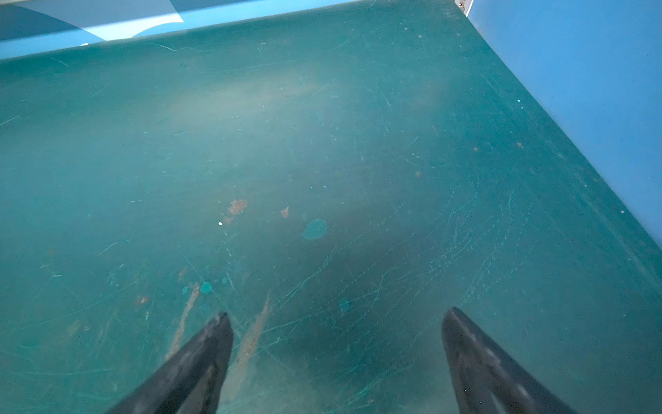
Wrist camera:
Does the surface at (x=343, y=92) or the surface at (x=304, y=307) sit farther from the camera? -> The surface at (x=343, y=92) is deeper.
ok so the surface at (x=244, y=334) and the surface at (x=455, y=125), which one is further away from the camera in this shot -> That's the surface at (x=455, y=125).
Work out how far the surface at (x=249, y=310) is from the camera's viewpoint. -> Approximately 15.6cm.
